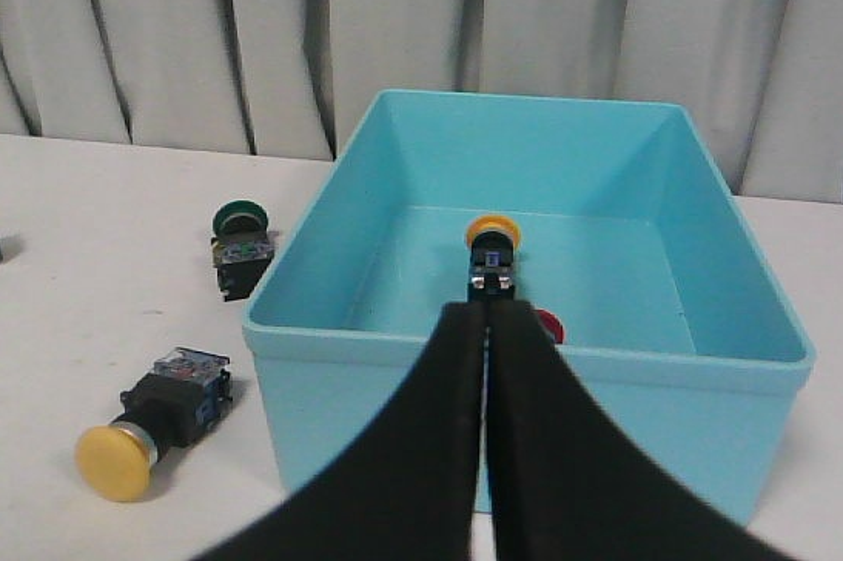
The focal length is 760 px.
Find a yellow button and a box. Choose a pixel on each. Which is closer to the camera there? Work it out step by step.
Yellow button: pixel (110, 456), depth ~ 34.7 cm
Box: pixel (729, 341), depth ~ 40.2 cm
Depths: 34.7 < 40.2
Answer: yellow button
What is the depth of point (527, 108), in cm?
58.3
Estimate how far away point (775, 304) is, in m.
0.346
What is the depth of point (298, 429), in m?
0.338
